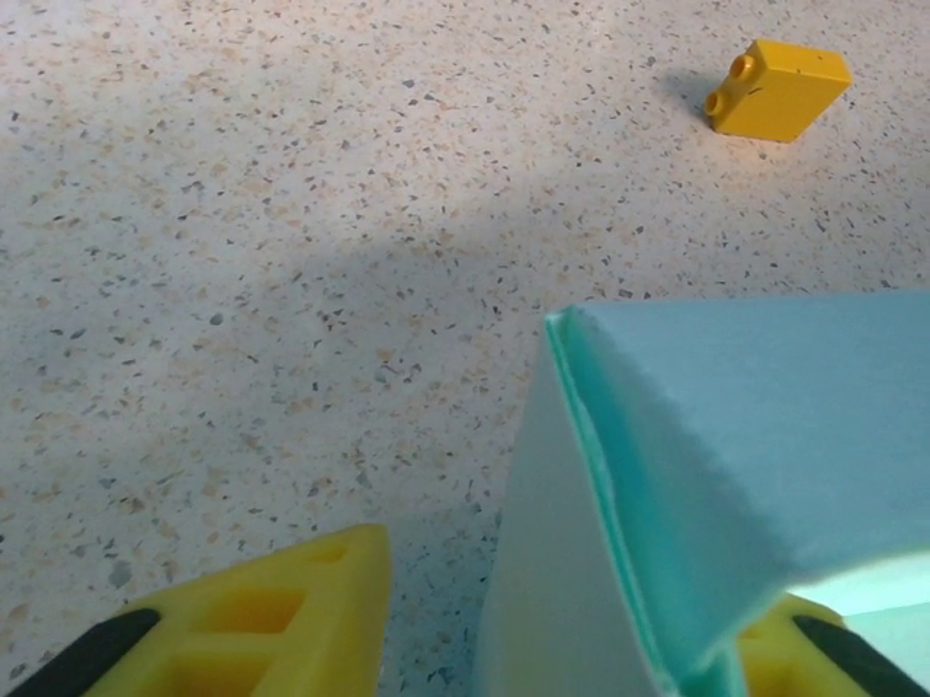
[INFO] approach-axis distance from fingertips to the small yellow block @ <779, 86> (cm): 16.4
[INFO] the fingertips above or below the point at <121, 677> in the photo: above
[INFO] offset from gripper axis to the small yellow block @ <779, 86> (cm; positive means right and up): 11.2, 6.5
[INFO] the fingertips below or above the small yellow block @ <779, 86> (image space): below
